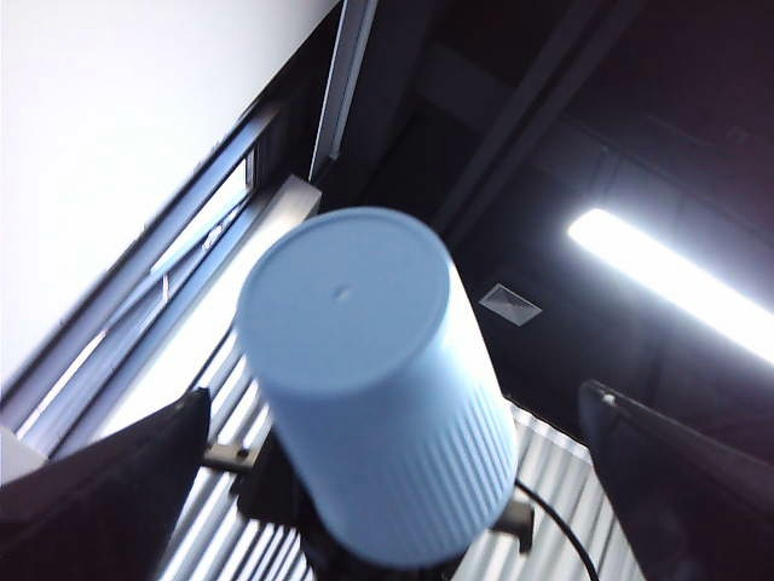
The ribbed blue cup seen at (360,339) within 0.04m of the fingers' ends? Yep
